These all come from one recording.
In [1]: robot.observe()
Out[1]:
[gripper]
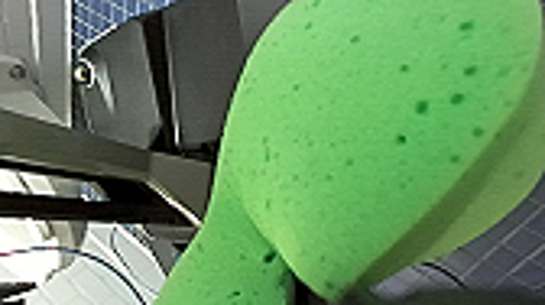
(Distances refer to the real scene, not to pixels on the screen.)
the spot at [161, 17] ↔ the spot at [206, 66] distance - 5 inches
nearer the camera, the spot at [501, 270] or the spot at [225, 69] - The spot at [225, 69]
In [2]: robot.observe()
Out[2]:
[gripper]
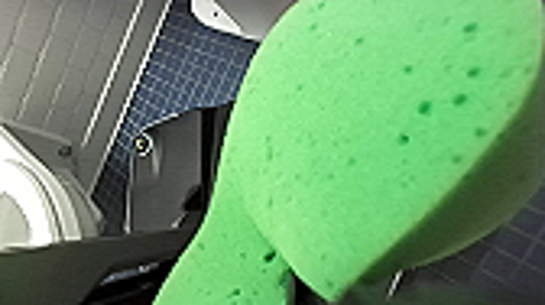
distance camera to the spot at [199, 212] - 22 inches
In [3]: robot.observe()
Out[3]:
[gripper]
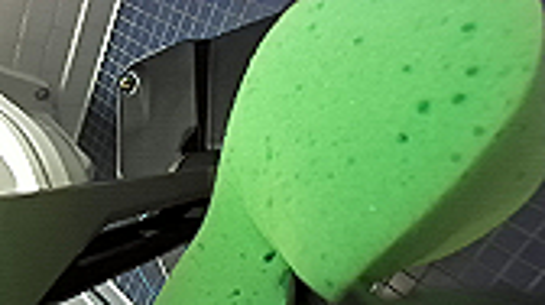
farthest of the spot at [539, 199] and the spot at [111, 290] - The spot at [111, 290]
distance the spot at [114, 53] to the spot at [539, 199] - 52 inches
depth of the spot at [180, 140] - 22 inches
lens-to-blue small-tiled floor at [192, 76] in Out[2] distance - 41 inches
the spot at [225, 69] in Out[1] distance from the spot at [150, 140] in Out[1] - 8 inches
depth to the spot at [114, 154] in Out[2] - 48 inches
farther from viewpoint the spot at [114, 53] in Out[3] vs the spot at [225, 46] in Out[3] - The spot at [114, 53] in Out[3]
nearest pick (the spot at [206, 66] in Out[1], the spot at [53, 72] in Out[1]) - The spot at [206, 66] in Out[1]
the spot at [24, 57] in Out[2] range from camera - 34 inches
